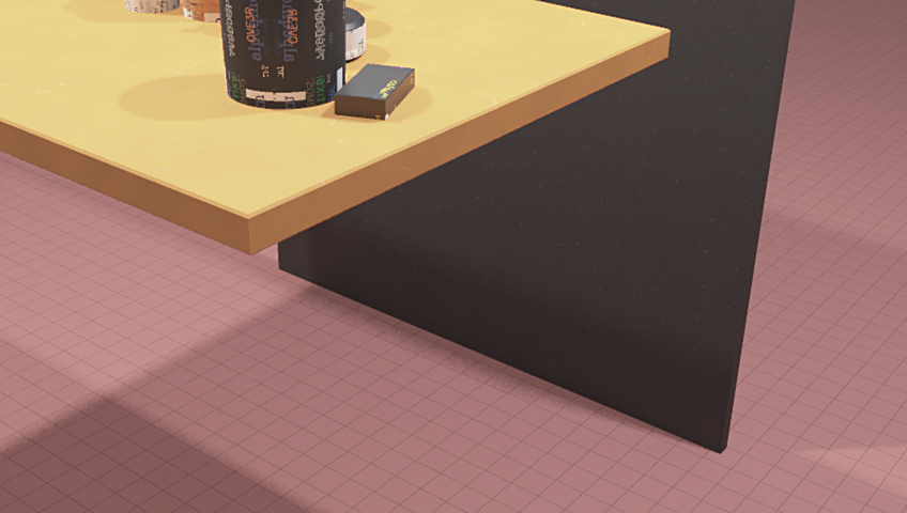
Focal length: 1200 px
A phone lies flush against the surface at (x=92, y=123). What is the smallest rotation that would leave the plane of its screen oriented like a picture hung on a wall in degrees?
90

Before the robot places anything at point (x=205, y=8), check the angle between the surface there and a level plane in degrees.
88

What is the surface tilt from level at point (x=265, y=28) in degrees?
89

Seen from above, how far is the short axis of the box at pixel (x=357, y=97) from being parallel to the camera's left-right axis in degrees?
14

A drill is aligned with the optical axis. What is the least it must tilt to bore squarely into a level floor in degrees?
63

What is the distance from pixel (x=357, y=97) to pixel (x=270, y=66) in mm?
72

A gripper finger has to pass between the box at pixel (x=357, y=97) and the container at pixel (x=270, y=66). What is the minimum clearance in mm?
9

